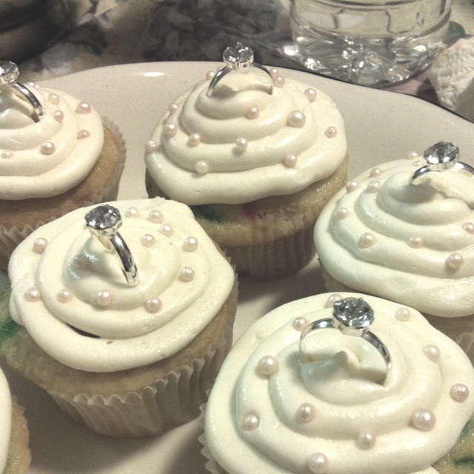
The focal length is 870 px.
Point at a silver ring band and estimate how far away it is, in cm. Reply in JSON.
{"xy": [112, 238], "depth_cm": 24.9}
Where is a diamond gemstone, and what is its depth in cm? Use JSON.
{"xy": [353, 312], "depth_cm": 21.9}
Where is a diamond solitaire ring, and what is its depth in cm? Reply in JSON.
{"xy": [351, 323], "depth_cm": 21.8}
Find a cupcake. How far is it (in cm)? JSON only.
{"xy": [252, 164], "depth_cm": 29.9}
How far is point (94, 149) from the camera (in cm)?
32.2
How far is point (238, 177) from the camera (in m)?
0.30
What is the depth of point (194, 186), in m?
0.30
